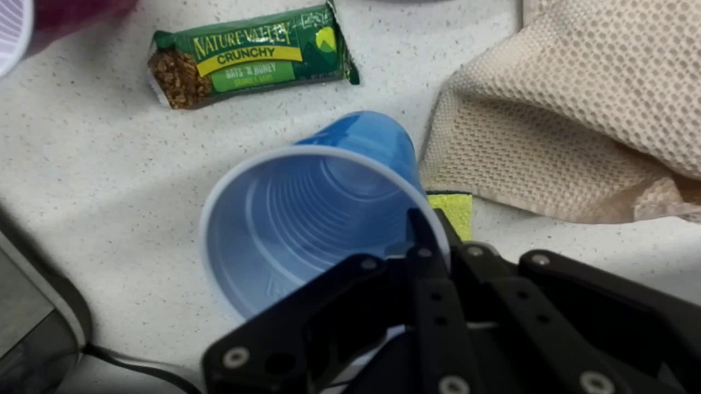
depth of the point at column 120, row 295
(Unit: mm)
371 mm.

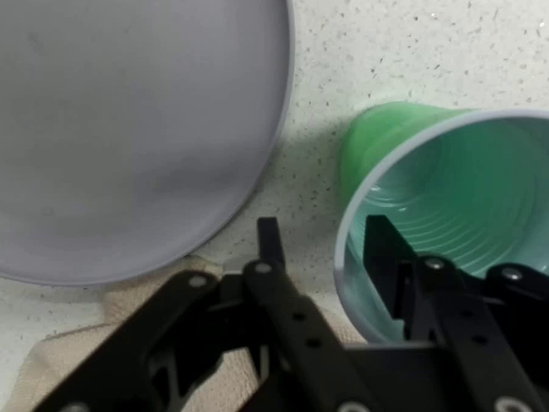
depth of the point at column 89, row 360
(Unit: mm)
90 mm.

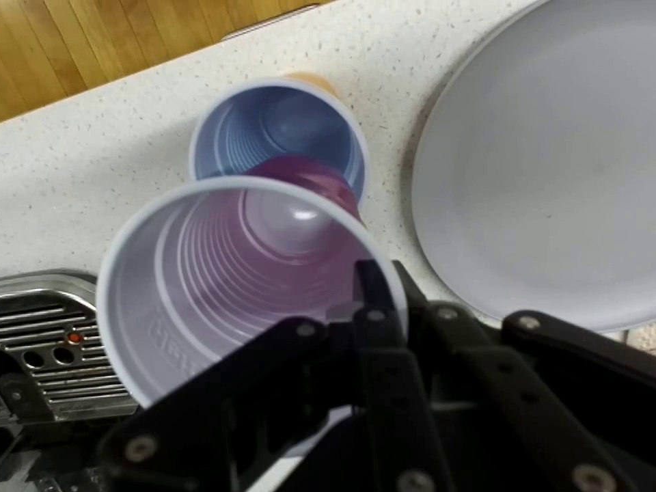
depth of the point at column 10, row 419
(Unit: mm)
459 mm.

